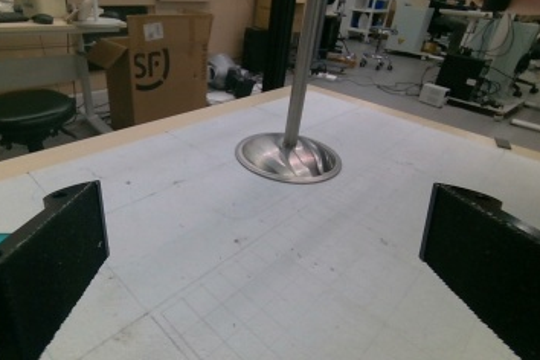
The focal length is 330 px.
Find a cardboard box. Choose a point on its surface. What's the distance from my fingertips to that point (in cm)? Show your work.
Where the fingertips would meet: at (258, 199), depth: about 11.4 cm
Cardboard box: at (153, 60), depth: about 169.9 cm
Ahead = object depth - fingertip depth = 169.9 - 11.4 = 158.5 cm
Right of the fingertips: about -40.7 cm
Down from the fingertips: about -60.9 cm
Total distance = sqrt(ahead^2 + right^2 + down^2) = sqrt(158.5^2 + (-40.7)^2 + (-60.9)^2) = 174.6 cm
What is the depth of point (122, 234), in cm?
31.7
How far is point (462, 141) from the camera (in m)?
0.59
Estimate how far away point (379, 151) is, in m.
0.52
